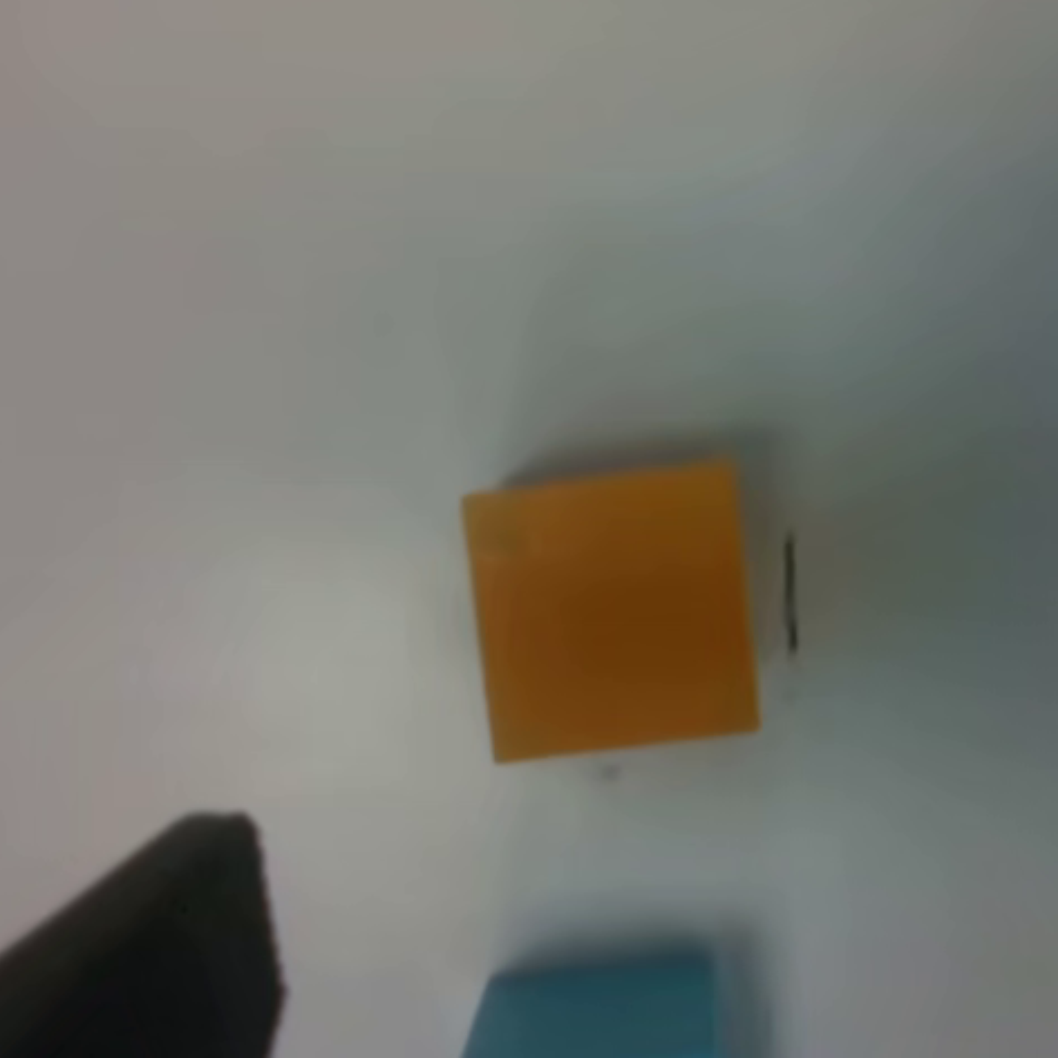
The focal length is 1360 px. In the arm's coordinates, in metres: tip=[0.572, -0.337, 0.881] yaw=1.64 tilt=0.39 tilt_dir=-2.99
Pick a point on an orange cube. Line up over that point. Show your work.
Orange cube: pixel (618, 609)
Where the gripper would land: (712, 725)
Offset right in the image ≈ -0.014 m
Offset up in the image ≈ 0.017 m
Image right, in the arm's axes = (cos(yaw), sin(yaw)) = (cos(1.64), sin(1.64)) = (-0.069, 0.998)
Image up, in the arm's axes = (-sin(yaw), cos(yaw)) = (-0.998, -0.069)
Move = offset right · image right + offset up · image up = -0.014 · (-0.069, 0.998) + 0.017 · (-0.998, -0.069) = (-0.016, -0.015) m
Goal = tip + move = (0.572, -0.337) + (-0.016, -0.015) = (0.556, -0.352) m
Length of the move = √((-0.016)² + (-0.015)²) = 0.022 m
Lined up to begin with (within 0.02 m)? 0.022 ≥ 0.02, so no
